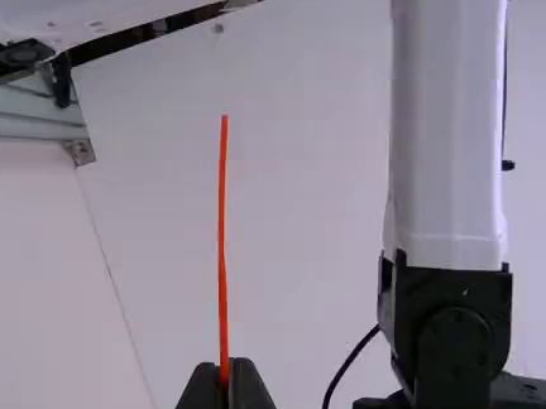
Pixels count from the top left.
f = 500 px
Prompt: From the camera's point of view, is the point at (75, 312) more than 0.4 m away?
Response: Yes

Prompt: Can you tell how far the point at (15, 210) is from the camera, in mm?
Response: 587 mm

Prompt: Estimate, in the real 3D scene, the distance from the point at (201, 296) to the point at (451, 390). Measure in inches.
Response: 23.4 in

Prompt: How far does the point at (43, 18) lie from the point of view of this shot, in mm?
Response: 276 mm

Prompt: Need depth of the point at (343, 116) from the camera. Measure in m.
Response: 0.783 m

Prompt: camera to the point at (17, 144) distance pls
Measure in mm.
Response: 634 mm

